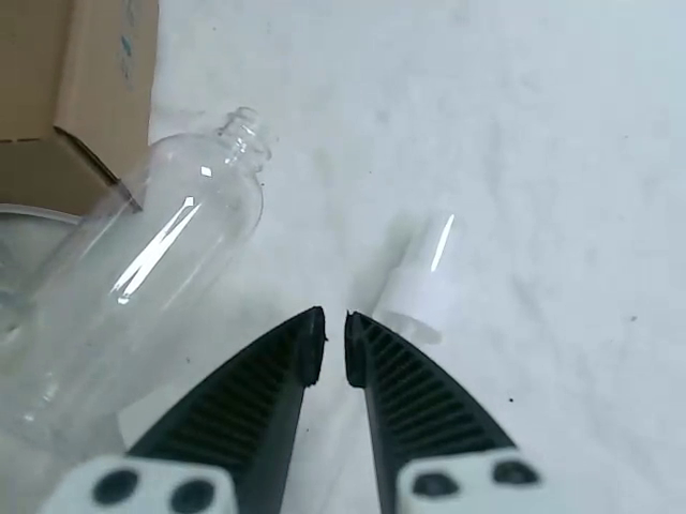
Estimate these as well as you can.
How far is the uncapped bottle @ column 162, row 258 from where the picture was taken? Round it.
17cm.
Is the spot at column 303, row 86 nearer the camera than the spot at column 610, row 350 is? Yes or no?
No.
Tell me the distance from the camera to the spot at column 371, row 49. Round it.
21cm.
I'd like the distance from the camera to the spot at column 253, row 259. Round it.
18cm.
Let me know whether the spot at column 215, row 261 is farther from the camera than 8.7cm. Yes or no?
Yes.
